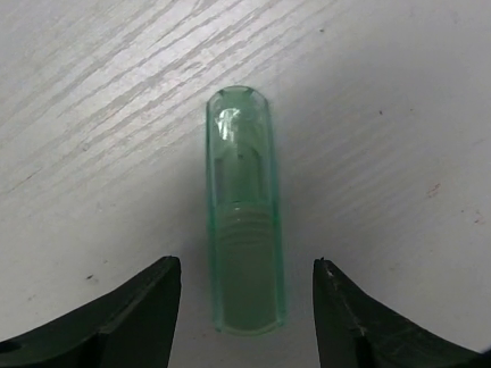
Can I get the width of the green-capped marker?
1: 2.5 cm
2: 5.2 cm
1

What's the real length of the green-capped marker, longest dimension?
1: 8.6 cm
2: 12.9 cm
1

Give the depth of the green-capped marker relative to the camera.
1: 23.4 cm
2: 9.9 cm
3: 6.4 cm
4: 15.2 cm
4

